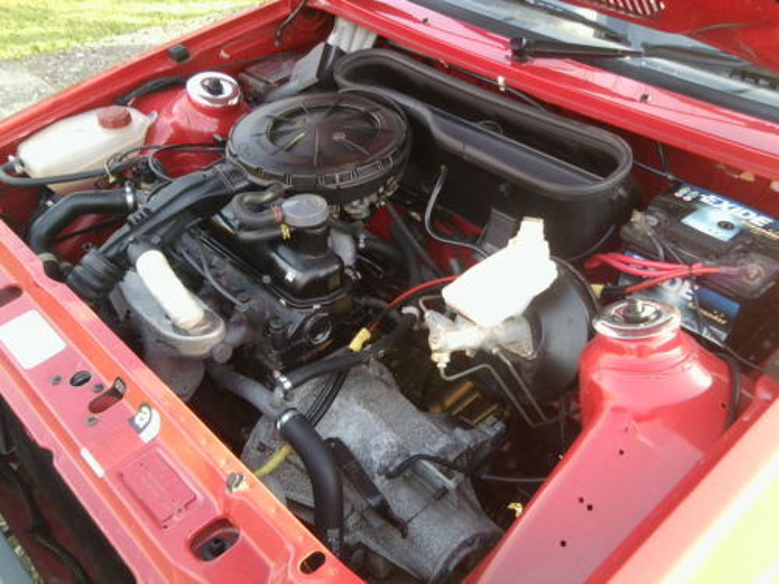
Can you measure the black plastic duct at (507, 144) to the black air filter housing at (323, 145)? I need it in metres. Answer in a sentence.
The estimated distance from the black air filter housing at (323, 145) to the black plastic duct at (507, 144) is 0.27m.

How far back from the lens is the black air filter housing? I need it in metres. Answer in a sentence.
Along the camera's viewing axis, the black air filter housing is 1.60m out.

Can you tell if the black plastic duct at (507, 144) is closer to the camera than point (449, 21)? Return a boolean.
True

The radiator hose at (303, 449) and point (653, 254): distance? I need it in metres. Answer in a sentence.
The segment joining the radiator hose at (303, 449) and point (653, 254) has a length of 0.54m.

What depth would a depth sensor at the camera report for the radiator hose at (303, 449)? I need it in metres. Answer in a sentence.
The z-distance from the camera to the radiator hose at (303, 449) is 1.41m.

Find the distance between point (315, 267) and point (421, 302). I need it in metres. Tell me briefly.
Between point (315, 267) and point (421, 302), the distance is 0.17m.

